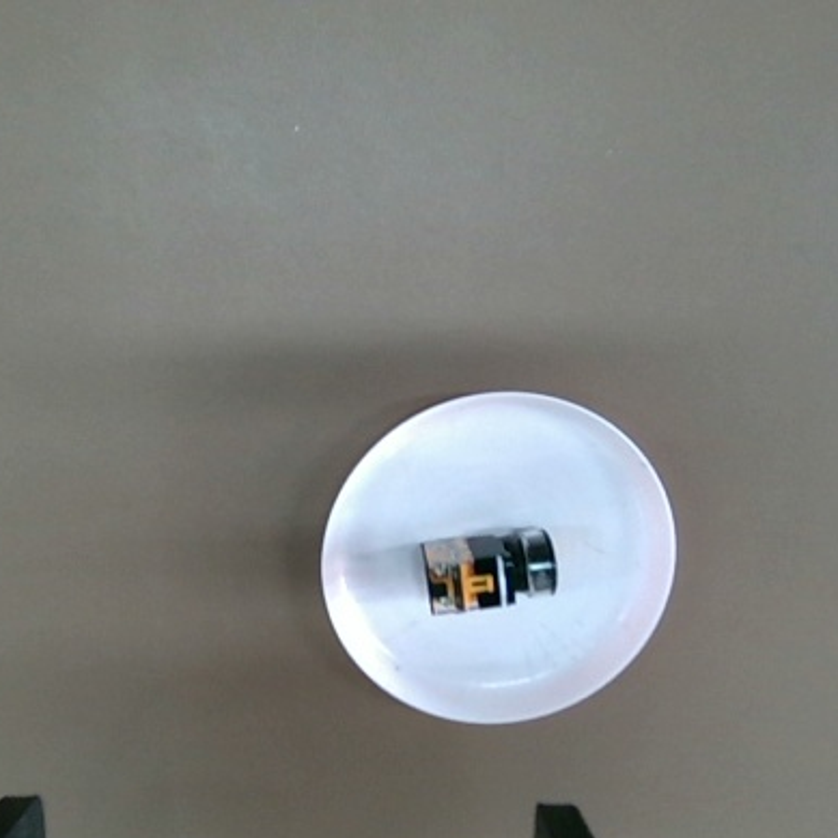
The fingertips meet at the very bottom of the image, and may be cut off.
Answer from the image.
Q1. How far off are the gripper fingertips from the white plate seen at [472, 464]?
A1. 29.7 cm

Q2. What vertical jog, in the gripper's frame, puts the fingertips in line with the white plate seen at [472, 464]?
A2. up: 5.7 cm

